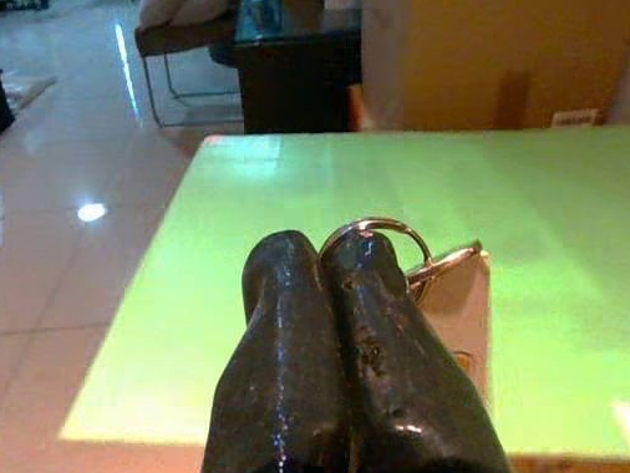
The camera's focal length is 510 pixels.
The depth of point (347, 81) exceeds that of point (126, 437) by 73 cm.
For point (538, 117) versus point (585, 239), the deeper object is point (538, 117).
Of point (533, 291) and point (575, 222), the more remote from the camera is point (575, 222).
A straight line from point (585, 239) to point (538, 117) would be 32 cm long.
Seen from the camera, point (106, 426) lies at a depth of 30 cm.
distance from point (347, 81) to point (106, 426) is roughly 87 cm
